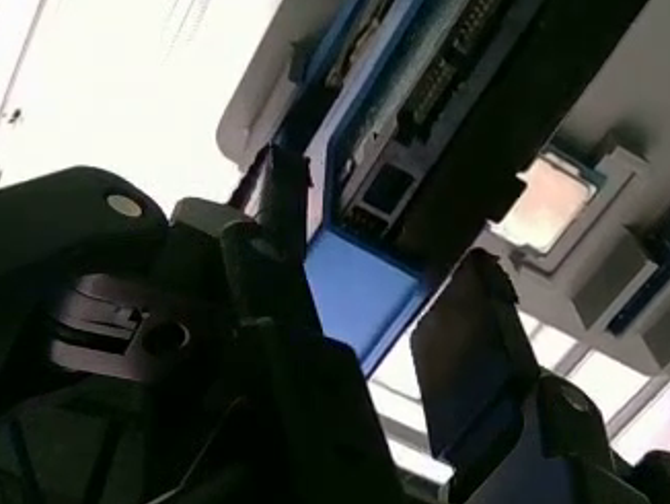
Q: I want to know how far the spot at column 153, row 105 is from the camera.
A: 28.9 cm
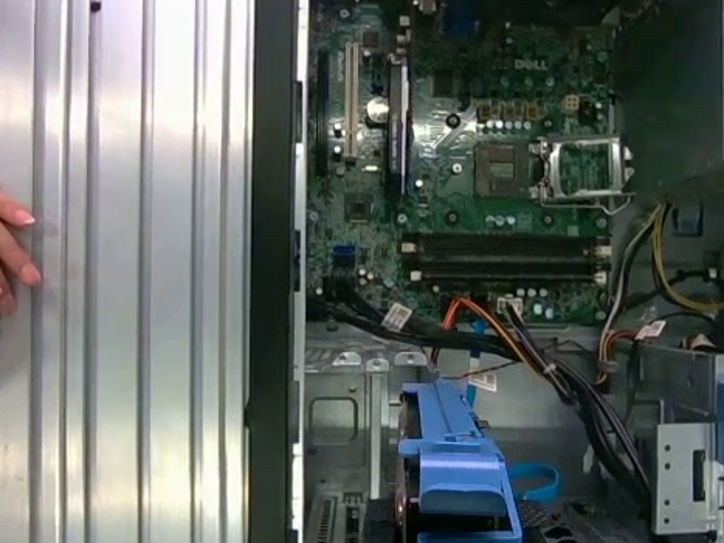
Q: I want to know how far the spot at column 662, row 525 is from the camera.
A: 31.8 cm
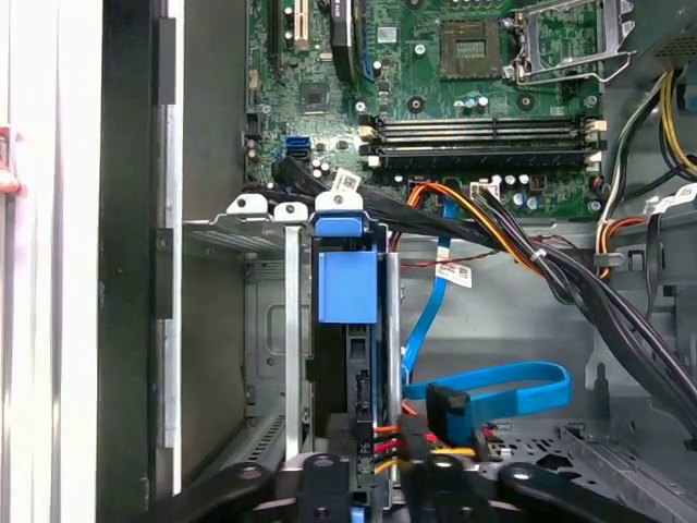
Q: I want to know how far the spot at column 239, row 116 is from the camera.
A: 28.9 cm
